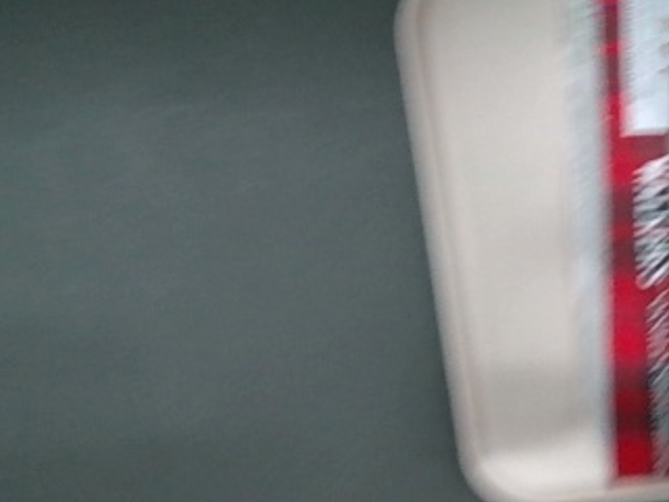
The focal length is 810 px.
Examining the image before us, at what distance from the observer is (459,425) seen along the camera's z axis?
397mm

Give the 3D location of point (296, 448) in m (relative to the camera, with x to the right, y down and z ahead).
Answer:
(-0.018, 0.101, 0.416)

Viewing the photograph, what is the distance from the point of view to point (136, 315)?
42.2 cm

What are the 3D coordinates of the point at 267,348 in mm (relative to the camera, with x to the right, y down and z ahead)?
(-32, 49, 412)

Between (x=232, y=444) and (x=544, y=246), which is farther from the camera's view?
(x=232, y=444)

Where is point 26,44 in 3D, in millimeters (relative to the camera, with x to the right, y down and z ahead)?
(-148, -100, 414)

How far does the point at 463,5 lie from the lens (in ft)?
1.216

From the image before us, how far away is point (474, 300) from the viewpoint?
0.386 m

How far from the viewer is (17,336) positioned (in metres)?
0.436

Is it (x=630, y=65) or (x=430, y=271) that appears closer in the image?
(x=630, y=65)

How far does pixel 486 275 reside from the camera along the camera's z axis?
383 millimetres

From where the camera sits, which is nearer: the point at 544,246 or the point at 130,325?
the point at 544,246

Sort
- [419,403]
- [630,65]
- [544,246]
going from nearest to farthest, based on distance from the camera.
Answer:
1. [630,65]
2. [544,246]
3. [419,403]

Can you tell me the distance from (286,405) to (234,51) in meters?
0.176

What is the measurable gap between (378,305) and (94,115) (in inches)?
6.57

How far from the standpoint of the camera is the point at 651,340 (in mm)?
274

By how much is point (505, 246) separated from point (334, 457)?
0.454 feet

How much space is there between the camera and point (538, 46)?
0.366 metres

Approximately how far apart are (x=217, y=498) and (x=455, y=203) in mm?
198

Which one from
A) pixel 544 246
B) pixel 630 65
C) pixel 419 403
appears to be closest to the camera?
pixel 630 65

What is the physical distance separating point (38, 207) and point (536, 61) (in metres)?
0.255

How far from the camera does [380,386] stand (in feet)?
1.324
